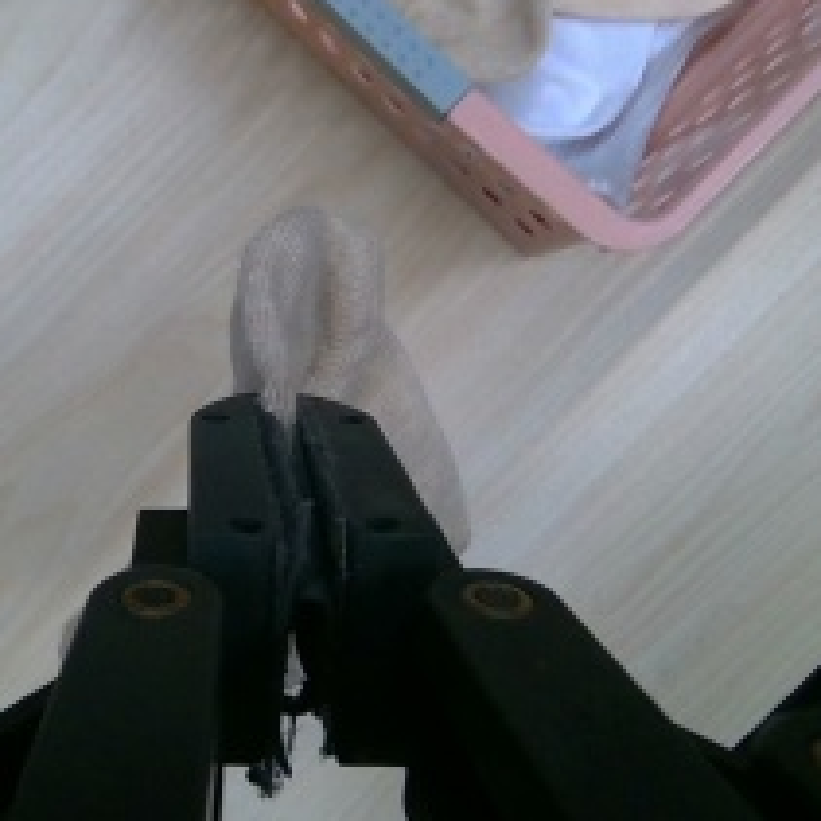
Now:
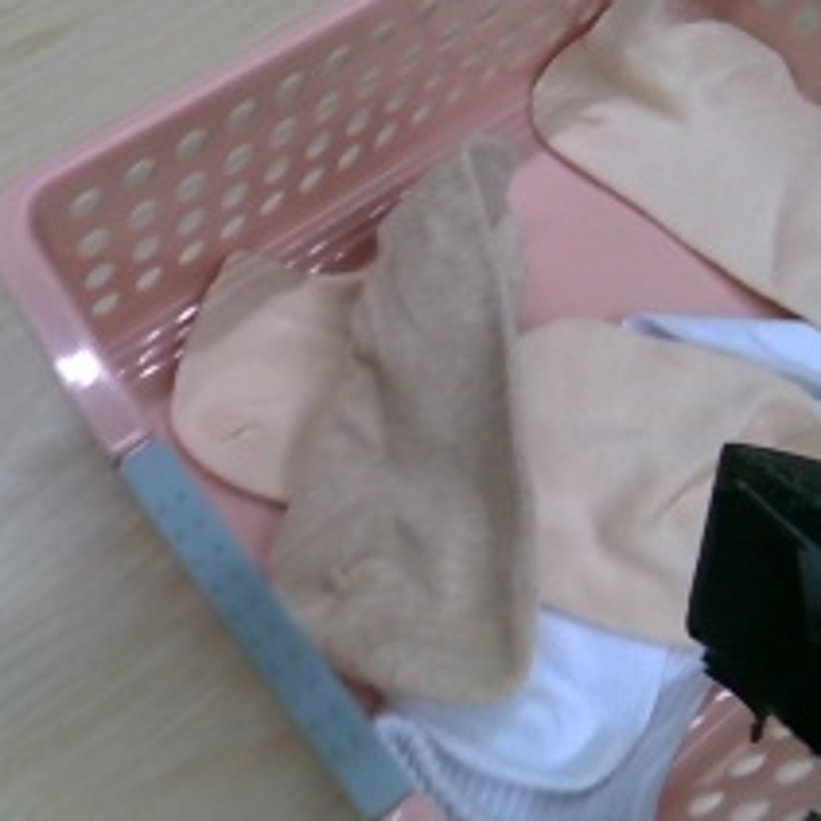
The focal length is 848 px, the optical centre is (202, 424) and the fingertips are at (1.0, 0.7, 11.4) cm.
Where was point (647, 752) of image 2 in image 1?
[641, 108]
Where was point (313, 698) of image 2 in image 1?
[400, 40]
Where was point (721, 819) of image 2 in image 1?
[685, 139]
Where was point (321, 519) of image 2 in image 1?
out of view
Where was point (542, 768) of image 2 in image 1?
[564, 126]
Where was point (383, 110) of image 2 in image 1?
out of view
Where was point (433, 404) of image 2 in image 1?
out of view
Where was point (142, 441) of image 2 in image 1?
out of view
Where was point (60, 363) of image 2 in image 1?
out of view
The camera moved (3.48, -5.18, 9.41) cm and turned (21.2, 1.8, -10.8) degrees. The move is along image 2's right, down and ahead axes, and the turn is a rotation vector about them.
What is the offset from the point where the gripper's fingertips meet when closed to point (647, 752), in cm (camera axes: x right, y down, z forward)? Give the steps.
Match in image 1: (641, 108)
Lens distortion: small
Without the rotation = (641, 108) rotated by (-21.2, -1.8, 10.8) degrees = (608, 514)
Parallax in y = 514 - 752 = -238 px
Pixels from centre = 514 - 424 = 90 px
Depth = (focal length * move down - pixels from centre * move ahead) / parallax = (848 * (-5.18) - 90 * 9.41) / (-238) = (-4392.64 - 846.9) / (-238) = -5239.54 / (-238) = 22.0 cm
Right of the camera: about 11.7 cm
Down from the camera: about 8.6 cm
From the fingertips = (right, down, depth) - fingertips = (11.7, 8.6, 22.0) - (1.0, 0.7, 11.4) = (10.7, 7.9, 10.6) cm
Between the fingers? no
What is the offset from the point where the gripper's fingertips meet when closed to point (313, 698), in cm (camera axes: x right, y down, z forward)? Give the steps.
Match in image 1: (400, 40)
Lens distortion: small
Without the rotation = (400, 40) rotated by (-21.2, -1.8, 10.8) degrees = (391, 413)
Parallax in y = 413 - 698 = -285 px
Pixels from centre = 413 - 424 = -11 px
Depth = (focal length * move down - pixels from centre * move ahead) / parallax = (848 * (-5.18) - (-11) * 9.41) / (-285) = (-4392.64 - (-103.51)) / (-285) = -4289.13 / (-285) = 15.0 cm
Right of the camera = (x - centre x) * depth / focal length = (313 - 202) * 15.0 / 848 = 2.0 cm
Down from the camera = (y - centre y) * depth / focal length = (698 - 424) * 15.0 / 848 = 4.8 cm
From the fingertips = (right, down, depth) - fingertips = (2.0, 4.8, 15.0) - (1.0, 0.7, 11.4) = (1.0, 4.1, 3.6) cm
Between the fingers? no
